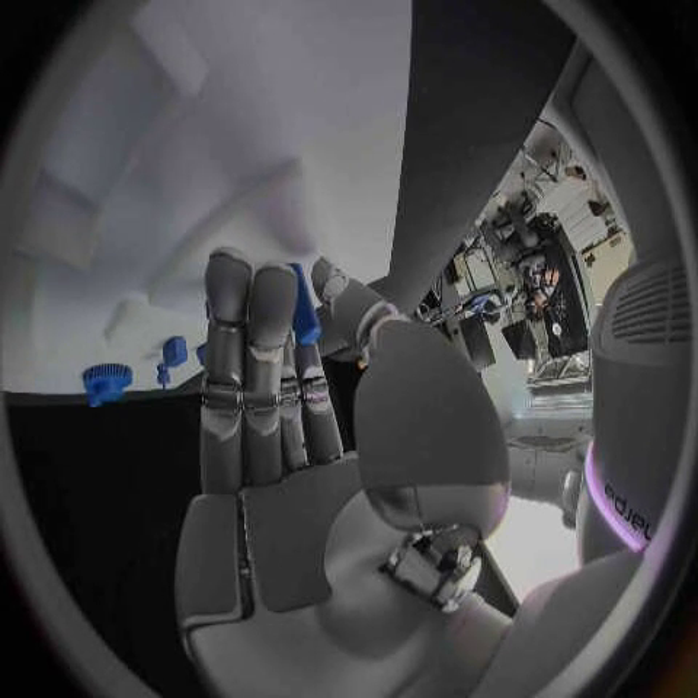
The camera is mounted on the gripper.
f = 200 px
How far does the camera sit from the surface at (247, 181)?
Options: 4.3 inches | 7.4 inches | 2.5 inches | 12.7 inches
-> 2.5 inches
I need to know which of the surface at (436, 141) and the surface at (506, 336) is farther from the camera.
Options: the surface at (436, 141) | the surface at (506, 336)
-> the surface at (506, 336)
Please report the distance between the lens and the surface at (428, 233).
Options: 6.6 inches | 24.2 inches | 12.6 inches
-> 6.6 inches
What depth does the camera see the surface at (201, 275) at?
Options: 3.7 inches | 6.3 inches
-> 3.7 inches
